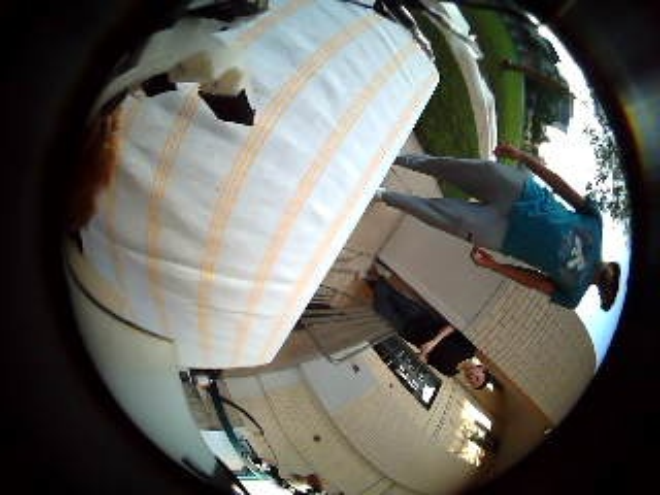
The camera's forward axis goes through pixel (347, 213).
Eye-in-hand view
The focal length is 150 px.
does the spot at x=452, y=238 sit closer to the lens than the spot at x=316, y=351 does
(A) No (B) Yes
B
Determine whether the spot at x=275, y=250 is located at a distance greater than 0.4 metres from the camera.
(A) No (B) Yes
A
Camera distance of the spot at x=456, y=133?
(A) 1.42 metres (B) 2.92 metres
A
What's the as-the-crow-flies distance from the spot at x=331, y=207 to the spot at x=275, y=250?
(A) 0.05 metres (B) 0.08 metres
B
What is the depth value of the spot at x=254, y=102?
(A) 0.05 metres (B) 0.09 metres (C) 0.15 metres (D) 0.03 metres
B
please estimate depth for the spot at x=399, y=364
(A) 4.89 metres (B) 2.02 metres (C) 3.15 metres
C
Give an estimate of the distance between the spot at x=316, y=351 and the spot at x=254, y=102.
(A) 3.21 metres (B) 6.54 metres (C) 4.58 metres (D) 9.34 metres
A
Guess how far the spot at x=331, y=207 is from the lens.
(A) 0.31 metres (B) 0.18 metres
B
